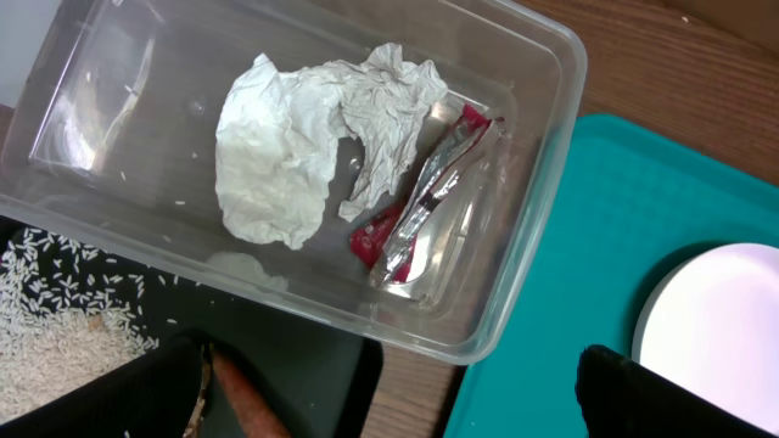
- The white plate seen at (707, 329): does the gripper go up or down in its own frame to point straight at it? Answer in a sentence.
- For pointing at the white plate seen at (707, 329), the required vertical shift in the gripper's frame is down.
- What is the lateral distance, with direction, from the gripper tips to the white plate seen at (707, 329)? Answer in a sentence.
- The lateral offset of the white plate from the gripper fingertips is 266 mm right.
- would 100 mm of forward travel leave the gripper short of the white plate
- yes
